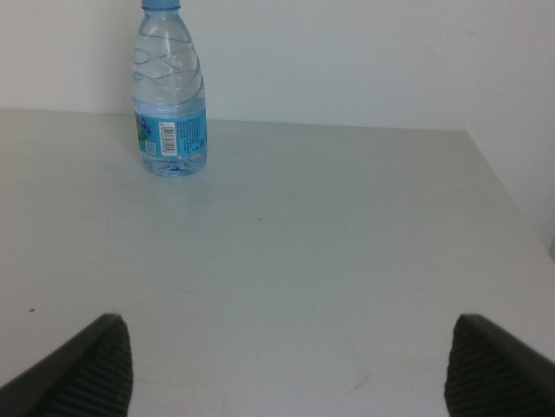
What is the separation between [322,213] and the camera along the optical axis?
0.474 meters

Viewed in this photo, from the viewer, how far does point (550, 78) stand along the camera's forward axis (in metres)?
0.614

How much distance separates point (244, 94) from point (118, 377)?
54.8 cm

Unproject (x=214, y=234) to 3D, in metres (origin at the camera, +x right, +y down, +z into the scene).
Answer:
(-0.052, 0.022, 0.435)

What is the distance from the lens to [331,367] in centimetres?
31.4

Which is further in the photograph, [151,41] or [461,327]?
[151,41]

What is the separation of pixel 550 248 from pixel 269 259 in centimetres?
50.5

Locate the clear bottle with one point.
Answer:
[170,98]

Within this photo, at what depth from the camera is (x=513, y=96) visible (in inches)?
24.65

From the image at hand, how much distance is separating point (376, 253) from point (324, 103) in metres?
0.266

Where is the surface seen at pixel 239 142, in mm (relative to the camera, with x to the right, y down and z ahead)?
(-44, -76, 603)

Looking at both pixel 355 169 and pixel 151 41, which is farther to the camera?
pixel 355 169

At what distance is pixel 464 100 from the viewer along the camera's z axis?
630 millimetres

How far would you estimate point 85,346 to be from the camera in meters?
0.095

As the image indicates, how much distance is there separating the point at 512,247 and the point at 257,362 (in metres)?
0.248

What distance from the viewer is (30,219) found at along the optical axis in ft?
1.441

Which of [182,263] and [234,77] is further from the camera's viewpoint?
[234,77]

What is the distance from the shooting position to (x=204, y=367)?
309mm
